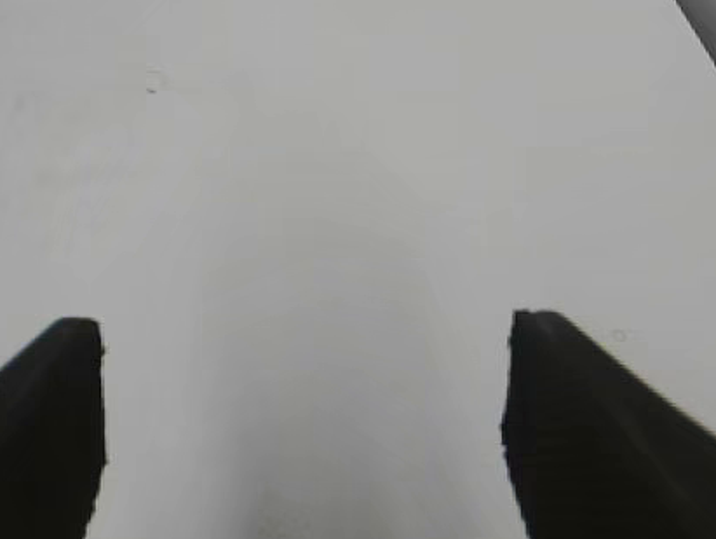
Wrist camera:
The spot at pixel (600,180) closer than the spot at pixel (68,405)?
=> No
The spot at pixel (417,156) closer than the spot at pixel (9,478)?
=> No
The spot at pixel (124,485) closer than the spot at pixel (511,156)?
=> Yes
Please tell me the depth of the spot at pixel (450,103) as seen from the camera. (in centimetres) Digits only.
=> 42.9
